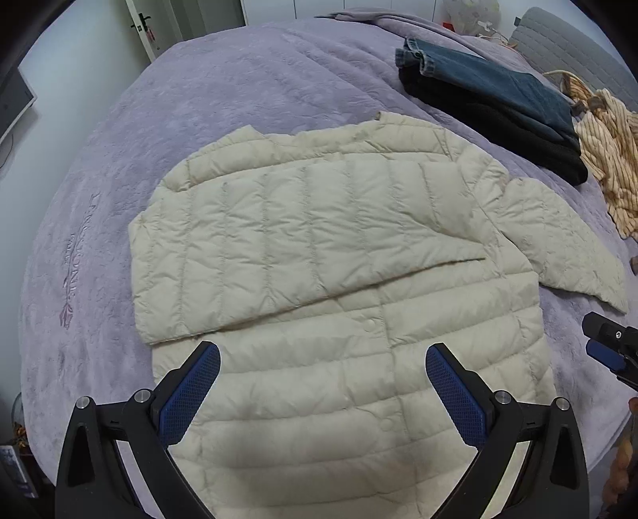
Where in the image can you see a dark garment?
(518, 136)

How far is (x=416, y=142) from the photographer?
25.5 cm

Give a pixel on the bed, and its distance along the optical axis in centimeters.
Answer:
(199, 100), 38.0 centimeters

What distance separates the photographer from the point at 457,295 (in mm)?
192

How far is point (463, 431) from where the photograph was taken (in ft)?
0.205

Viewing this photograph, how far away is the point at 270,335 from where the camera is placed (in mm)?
188

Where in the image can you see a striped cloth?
(610, 168)

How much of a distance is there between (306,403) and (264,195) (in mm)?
187

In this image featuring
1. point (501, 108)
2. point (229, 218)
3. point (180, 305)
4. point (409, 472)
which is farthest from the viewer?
point (501, 108)

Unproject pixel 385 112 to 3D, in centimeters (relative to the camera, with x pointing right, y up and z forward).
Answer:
(8.6, 21.2, 26.7)

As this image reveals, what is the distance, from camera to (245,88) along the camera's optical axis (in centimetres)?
38.0

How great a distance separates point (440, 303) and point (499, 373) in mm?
89

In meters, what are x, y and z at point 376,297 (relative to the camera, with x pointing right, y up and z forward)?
(0.046, -0.021, 0.200)

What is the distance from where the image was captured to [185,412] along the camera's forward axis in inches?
2.75

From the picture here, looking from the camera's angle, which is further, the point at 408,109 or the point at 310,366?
the point at 408,109

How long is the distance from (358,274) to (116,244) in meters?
0.316

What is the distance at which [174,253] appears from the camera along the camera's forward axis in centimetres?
20.6

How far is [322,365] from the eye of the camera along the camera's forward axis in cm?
17.8

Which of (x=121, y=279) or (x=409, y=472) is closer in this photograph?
(x=409, y=472)

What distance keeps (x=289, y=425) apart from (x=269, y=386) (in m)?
0.034
